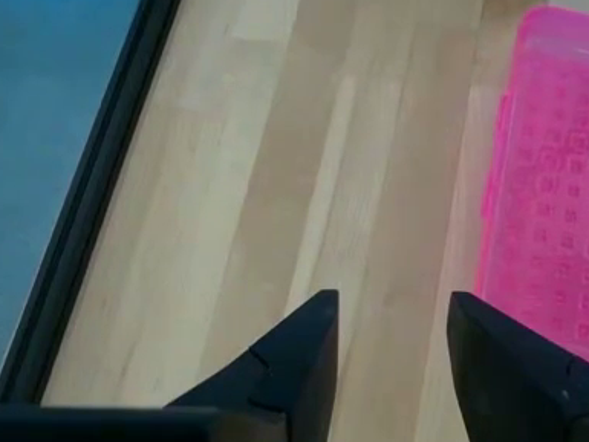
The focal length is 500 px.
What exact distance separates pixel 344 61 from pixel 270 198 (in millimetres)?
120

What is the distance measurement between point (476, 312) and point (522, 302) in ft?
0.738

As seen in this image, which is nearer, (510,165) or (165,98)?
(510,165)

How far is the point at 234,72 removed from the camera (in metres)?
0.393

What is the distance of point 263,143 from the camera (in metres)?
0.369

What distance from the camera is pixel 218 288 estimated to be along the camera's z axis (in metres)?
0.344

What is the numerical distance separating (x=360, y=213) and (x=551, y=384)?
279mm

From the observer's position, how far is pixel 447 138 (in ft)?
1.114

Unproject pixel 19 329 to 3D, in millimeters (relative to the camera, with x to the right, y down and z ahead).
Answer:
(-184, 73, 353)

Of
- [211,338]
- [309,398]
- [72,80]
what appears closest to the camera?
[309,398]

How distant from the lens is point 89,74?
1247 millimetres

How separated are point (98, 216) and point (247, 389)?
337 mm

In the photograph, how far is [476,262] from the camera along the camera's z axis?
30.9cm

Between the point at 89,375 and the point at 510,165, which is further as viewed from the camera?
the point at 89,375

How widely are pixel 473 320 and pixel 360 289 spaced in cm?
24.0

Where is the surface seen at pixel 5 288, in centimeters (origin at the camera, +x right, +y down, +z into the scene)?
(-64.1, 15.1, 117.5)

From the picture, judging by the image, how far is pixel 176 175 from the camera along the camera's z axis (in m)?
0.376

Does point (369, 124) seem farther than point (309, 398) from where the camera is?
Yes

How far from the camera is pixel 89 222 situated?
367mm

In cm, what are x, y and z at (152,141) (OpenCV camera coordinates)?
(-10.6, -6.0, 38.9)

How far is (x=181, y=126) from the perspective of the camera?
1.273ft

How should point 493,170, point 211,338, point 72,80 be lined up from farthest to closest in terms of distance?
point 72,80 > point 211,338 > point 493,170

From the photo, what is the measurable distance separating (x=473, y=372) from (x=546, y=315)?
23.0cm
